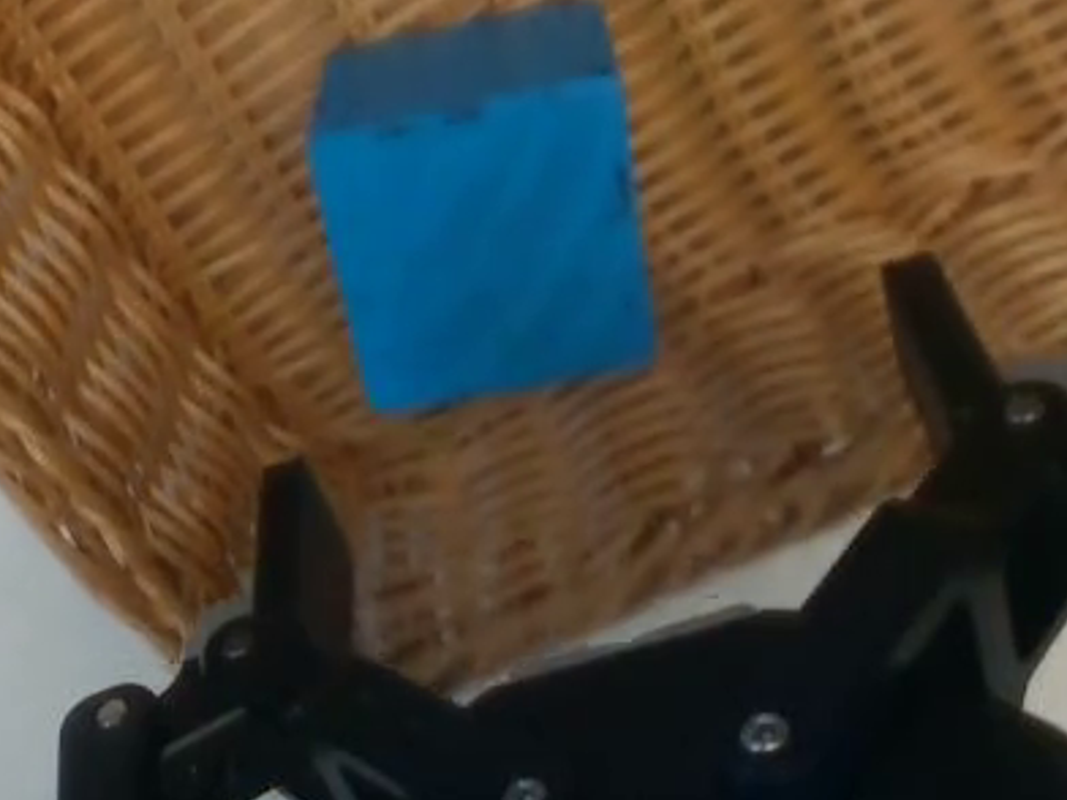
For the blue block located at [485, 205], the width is 0.049 m.
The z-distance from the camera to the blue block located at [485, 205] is 0.259 m.
